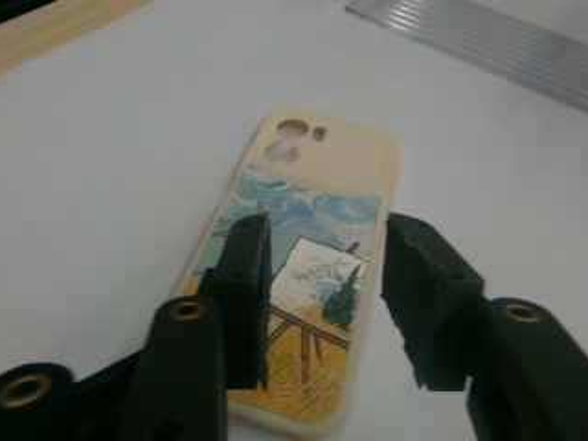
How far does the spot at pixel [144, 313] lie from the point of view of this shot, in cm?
17.7 centimetres from the camera.
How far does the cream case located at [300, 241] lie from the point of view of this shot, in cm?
19.4 centimetres from the camera.
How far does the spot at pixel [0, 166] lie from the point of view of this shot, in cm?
21.8 centimetres from the camera.
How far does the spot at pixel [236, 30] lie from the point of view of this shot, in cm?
31.0 centimetres from the camera.
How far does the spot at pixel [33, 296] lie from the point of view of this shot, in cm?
17.7 centimetres from the camera.
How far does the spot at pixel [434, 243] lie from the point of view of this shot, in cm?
8.8 centimetres from the camera.
